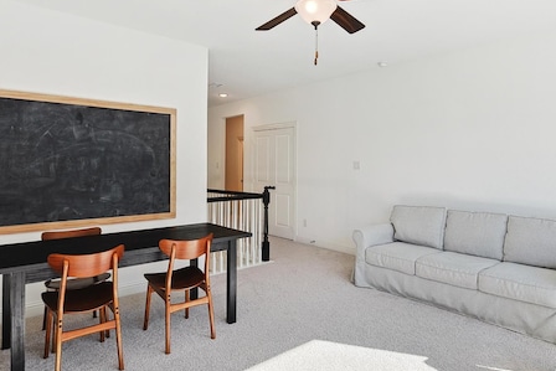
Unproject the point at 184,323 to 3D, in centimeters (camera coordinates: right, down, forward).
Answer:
(-77, 114, 328)

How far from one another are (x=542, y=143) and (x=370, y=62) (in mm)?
2193

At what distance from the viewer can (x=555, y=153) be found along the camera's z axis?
3.57 m

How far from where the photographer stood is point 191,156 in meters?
4.37

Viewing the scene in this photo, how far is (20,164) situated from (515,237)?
450 cm

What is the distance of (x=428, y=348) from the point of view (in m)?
2.79

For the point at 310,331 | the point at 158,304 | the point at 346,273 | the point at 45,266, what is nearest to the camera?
the point at 45,266

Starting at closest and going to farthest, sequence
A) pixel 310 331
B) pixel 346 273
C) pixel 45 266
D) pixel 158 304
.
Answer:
1. pixel 45 266
2. pixel 310 331
3. pixel 158 304
4. pixel 346 273

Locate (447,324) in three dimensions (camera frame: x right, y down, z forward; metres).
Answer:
(1.44, 1.17, 3.20)

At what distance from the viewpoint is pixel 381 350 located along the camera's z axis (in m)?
2.76

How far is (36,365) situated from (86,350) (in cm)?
30

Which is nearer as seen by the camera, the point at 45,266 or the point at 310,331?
the point at 45,266

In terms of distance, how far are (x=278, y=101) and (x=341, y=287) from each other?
147 inches

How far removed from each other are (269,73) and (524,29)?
322 centimetres

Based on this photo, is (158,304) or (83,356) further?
(158,304)

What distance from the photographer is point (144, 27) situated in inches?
148

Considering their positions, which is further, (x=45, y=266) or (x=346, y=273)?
(x=346, y=273)

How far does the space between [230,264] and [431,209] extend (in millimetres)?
2386

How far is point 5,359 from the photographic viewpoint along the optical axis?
2763mm

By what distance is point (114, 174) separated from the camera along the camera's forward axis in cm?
386

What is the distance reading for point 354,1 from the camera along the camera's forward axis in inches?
118

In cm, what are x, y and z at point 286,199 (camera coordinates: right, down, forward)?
(16, 23, 676)

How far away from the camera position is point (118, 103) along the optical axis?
3814 mm
